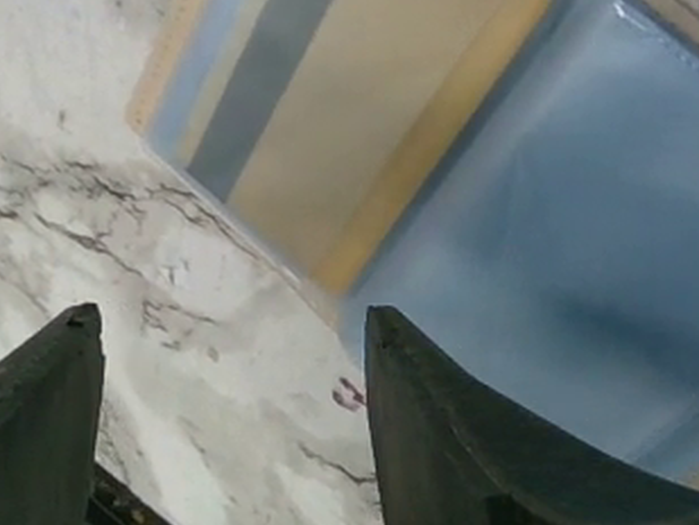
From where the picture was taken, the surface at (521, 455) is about 8.6 cm away.
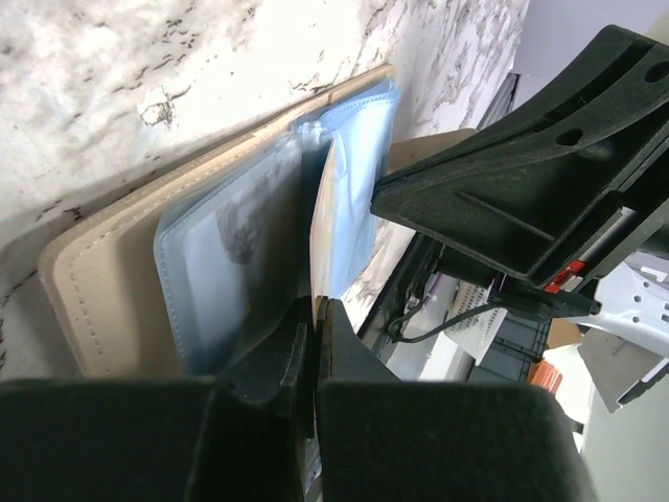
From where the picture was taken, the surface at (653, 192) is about 15.8 cm away.
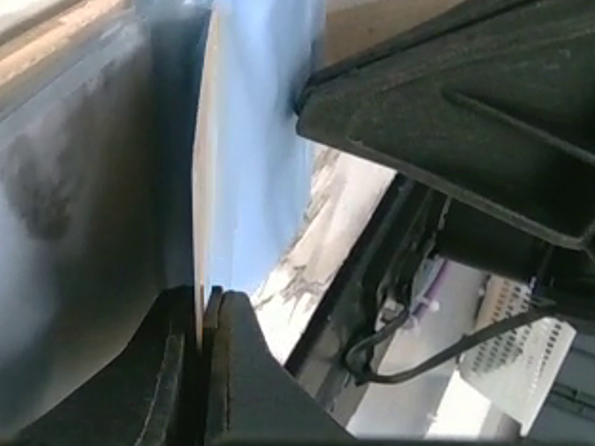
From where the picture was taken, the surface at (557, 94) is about 18.4 cm away.
